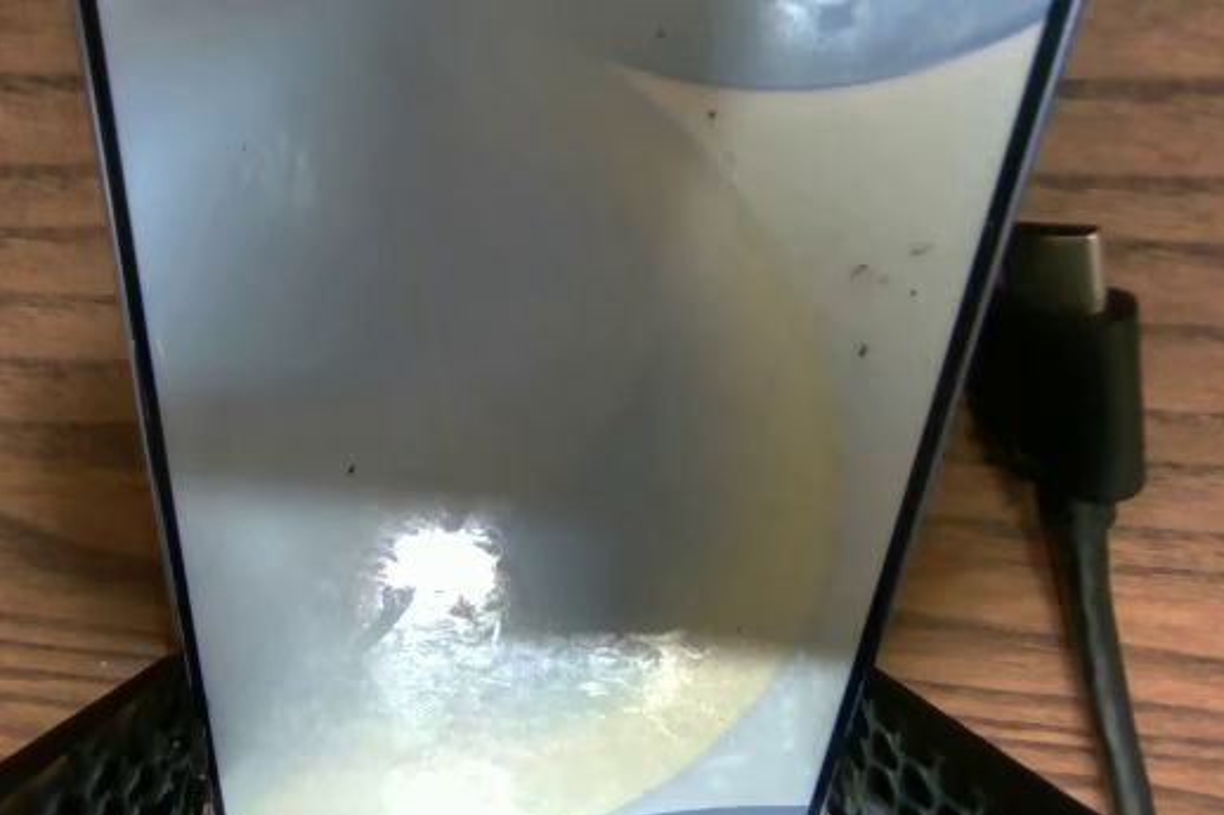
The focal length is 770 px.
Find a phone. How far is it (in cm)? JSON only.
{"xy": [558, 249], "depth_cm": 6.4}
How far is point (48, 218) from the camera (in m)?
0.07
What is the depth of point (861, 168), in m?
0.06
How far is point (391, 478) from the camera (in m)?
0.07
